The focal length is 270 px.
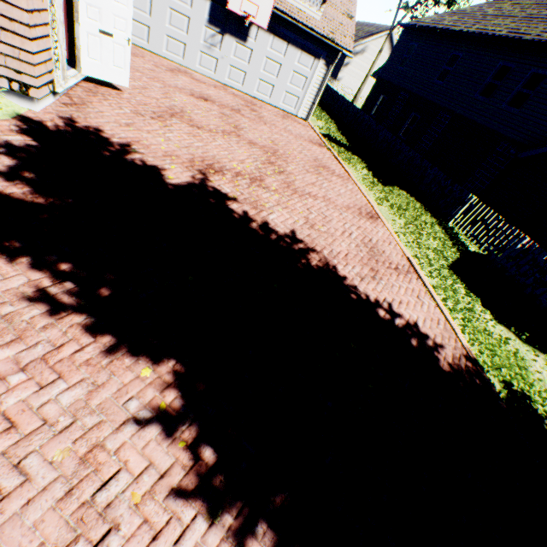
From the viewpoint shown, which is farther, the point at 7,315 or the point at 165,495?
the point at 7,315

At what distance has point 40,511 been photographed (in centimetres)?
234

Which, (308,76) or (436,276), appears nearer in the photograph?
(436,276)

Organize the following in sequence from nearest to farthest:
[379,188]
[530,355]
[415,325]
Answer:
[415,325] < [530,355] < [379,188]

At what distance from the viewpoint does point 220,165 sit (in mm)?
7309

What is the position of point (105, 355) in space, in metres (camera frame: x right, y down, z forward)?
(-2.01, 0.98, 3.27)

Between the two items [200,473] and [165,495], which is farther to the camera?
[200,473]

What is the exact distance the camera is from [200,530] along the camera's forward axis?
2.67 m

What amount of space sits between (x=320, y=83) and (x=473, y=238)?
10.6m

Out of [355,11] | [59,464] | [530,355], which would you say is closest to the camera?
[59,464]

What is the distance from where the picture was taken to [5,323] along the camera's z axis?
10.0 feet

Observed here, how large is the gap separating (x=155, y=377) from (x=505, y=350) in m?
8.35

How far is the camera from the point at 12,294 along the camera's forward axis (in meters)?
3.27

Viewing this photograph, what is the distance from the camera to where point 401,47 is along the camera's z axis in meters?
21.1

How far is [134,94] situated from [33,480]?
9.48m

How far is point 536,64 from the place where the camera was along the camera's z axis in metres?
12.4

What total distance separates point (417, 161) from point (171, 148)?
1235cm

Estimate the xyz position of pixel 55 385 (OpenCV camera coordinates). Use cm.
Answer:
(-231, 119, 291)

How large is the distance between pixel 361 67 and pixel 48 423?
5711 cm

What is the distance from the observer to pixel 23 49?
486cm

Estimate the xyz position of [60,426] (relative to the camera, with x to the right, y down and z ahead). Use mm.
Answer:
(-2121, 1526, 2721)

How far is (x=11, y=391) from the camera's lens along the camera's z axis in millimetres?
2732

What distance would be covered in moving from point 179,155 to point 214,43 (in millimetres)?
9421
